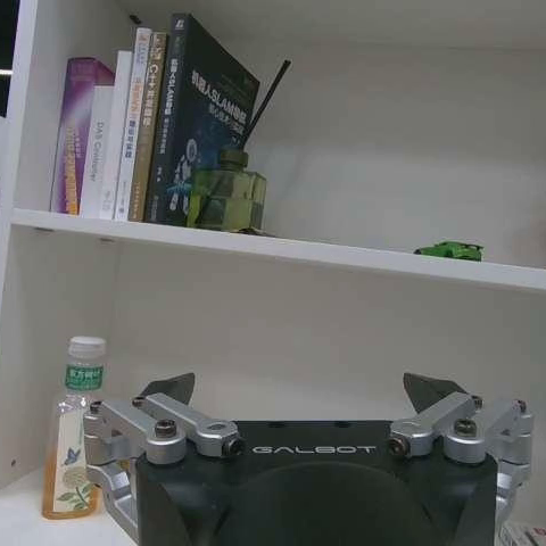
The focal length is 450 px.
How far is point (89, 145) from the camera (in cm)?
56.0
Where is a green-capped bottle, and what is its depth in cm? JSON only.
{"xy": [74, 441], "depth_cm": 50.3}
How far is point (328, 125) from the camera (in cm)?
68.1
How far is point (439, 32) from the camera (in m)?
0.61
